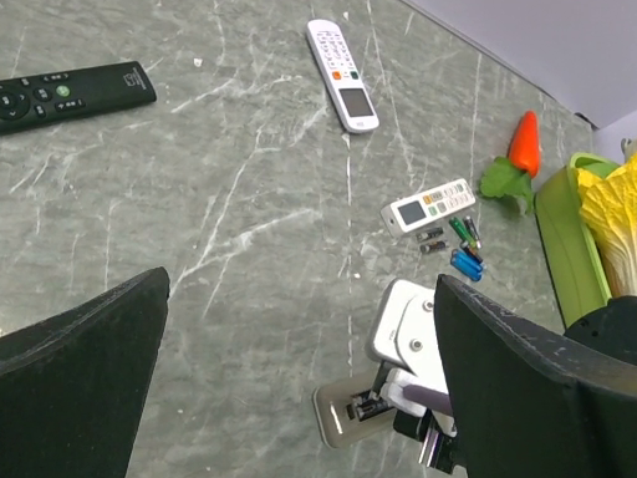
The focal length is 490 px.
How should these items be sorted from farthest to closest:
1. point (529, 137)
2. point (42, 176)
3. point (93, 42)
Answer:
point (529, 137)
point (93, 42)
point (42, 176)

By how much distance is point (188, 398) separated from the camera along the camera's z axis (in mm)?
354

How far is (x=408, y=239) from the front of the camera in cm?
54.0

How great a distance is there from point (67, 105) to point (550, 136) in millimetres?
759

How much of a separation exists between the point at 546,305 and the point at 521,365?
62.2 centimetres

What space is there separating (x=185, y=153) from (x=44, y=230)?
13.3 centimetres

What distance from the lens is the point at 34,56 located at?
0.377 m

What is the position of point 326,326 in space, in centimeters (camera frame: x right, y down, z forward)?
(0.8, 7.9, 44.1)

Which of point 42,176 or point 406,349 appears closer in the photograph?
point 406,349

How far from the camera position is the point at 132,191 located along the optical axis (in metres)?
0.385

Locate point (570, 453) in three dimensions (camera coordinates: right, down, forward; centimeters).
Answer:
(3.6, 3.1, 7.0)

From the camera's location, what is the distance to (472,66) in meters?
0.763

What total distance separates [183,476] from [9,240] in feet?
0.649

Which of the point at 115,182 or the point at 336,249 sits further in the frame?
the point at 336,249

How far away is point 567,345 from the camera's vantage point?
0.092 m

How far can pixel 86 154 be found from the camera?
37.3cm

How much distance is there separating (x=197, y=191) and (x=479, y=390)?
0.346m

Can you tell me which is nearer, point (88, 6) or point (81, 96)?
point (81, 96)

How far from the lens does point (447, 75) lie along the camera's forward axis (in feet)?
2.338

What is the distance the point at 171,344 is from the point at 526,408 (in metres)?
0.315

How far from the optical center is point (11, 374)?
0.075 meters

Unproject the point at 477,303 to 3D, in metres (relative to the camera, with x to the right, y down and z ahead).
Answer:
(0.038, 0.015, 0.116)

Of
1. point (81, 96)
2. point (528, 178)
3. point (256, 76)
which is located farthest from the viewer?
point (528, 178)
